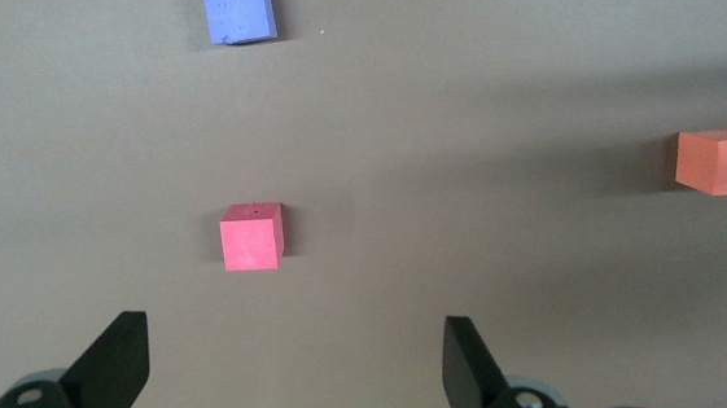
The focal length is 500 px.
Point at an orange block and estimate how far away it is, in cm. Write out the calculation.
Location: (708, 154)
Endpoints: (707, 131), (707, 192)
Span in the image = 192 - 131 = 61 px
Physical span ≈ 6.8 cm
Distance from the camera = focal length * physical span / span in the image = 500 * 6.8 / 61 = 55.7 cm
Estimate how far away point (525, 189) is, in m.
0.593
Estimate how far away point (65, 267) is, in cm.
63.3
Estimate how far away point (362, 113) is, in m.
0.581
